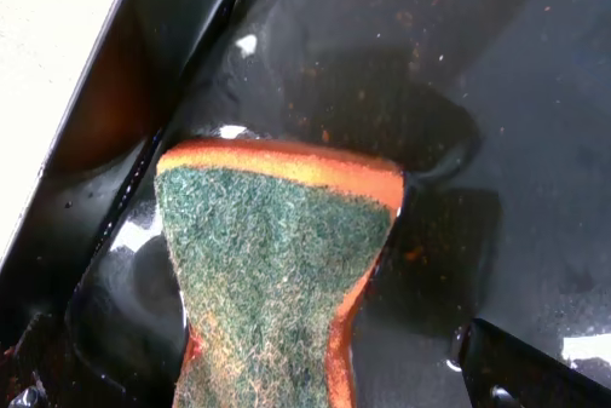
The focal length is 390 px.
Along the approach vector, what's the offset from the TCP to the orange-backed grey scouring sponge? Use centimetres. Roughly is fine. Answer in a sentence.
The gripper's remaining advance to be level with the orange-backed grey scouring sponge is 1 cm.
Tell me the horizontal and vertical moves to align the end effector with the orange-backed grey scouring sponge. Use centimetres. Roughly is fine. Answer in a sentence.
Before approaching the orange-backed grey scouring sponge, the arm must first move 0 cm right and 3 cm up.
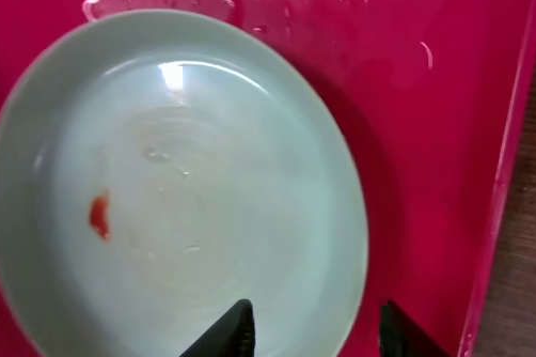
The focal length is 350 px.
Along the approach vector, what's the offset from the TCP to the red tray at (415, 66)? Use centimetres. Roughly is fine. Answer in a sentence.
The gripper's remaining advance to be level with the red tray is 8 cm.
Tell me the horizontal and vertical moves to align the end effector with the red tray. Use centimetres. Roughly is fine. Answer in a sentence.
Before approaching the red tray, the arm must first move 4 cm right and 6 cm up.
